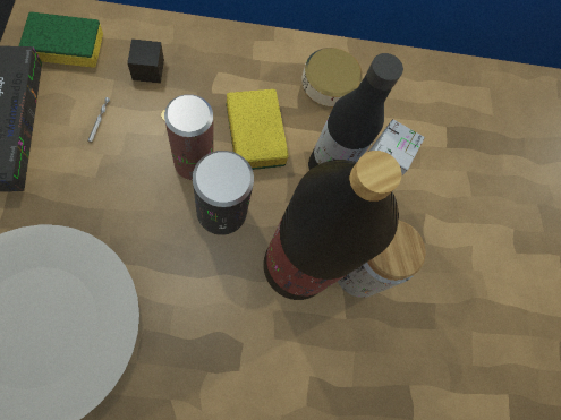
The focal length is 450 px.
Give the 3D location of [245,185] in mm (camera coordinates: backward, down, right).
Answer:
(-479, -27, -38)

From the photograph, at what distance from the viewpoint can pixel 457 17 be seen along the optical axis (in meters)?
0.996

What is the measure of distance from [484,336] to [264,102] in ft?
1.383

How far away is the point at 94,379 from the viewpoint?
1.643 feet

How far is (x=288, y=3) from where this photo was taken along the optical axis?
990 millimetres

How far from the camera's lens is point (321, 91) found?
0.635 metres

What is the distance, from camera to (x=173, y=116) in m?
0.480

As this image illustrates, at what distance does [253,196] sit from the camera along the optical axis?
60.6 cm

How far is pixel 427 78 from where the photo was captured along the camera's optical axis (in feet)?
2.320

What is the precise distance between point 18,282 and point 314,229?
39.0cm

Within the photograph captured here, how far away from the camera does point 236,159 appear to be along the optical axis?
0.487m

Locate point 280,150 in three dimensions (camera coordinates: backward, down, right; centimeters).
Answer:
(-59.9, -8.1, 0.0)

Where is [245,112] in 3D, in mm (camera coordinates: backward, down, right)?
(-610, -134, -48)

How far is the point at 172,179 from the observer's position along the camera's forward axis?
1.962 feet
